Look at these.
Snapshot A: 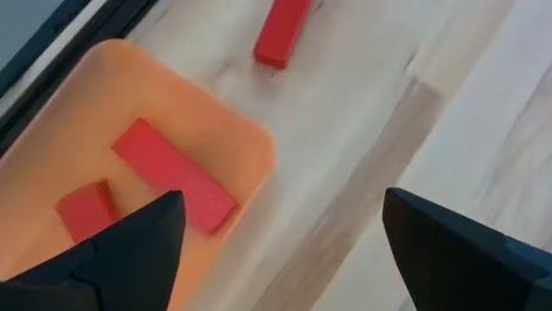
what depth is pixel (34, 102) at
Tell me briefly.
The depth of pixel (34, 102) is 25.7cm.
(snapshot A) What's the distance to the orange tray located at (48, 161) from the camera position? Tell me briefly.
Measured from the camera, the orange tray located at (48, 161) is 22.7cm away.
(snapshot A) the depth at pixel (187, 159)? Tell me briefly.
Pixel (187, 159) appears at a camera distance of 24.7cm.
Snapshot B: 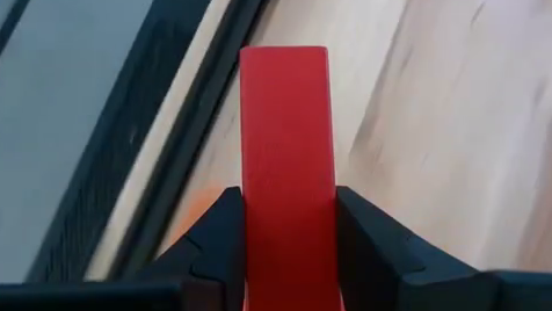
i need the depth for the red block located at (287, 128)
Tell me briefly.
From the viewpoint of this photo, the red block located at (287, 128) is 10.4cm away.
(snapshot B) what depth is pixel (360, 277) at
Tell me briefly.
Pixel (360, 277) appears at a camera distance of 8.7cm.
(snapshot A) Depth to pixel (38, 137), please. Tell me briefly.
The depth of pixel (38, 137) is 20.7cm.
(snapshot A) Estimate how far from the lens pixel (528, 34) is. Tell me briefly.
In camera coordinates, pixel (528, 34) has a depth of 28.8cm.
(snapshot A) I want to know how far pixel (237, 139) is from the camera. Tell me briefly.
In camera coordinates, pixel (237, 139) has a depth of 26.6cm.
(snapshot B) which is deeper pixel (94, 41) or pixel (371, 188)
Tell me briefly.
Of pixel (94, 41) and pixel (371, 188), the more distant from the viewpoint is pixel (94, 41).
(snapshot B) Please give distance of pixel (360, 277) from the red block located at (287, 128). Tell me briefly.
The distance separating pixel (360, 277) and the red block located at (287, 128) is roughly 4.2cm.
